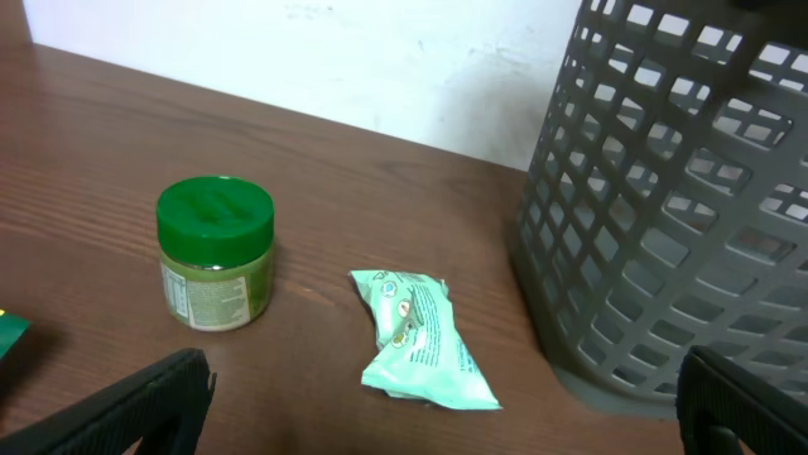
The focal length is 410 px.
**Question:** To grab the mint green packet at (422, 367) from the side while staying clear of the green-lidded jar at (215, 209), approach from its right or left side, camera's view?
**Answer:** Right.

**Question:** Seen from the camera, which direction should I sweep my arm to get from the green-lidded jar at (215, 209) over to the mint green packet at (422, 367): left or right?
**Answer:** Right.

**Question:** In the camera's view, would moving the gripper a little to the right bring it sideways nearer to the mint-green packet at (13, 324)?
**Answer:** No.

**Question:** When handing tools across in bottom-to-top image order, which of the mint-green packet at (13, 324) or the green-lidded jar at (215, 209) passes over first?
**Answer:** The mint-green packet.

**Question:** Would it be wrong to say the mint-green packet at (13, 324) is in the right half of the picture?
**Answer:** Yes.

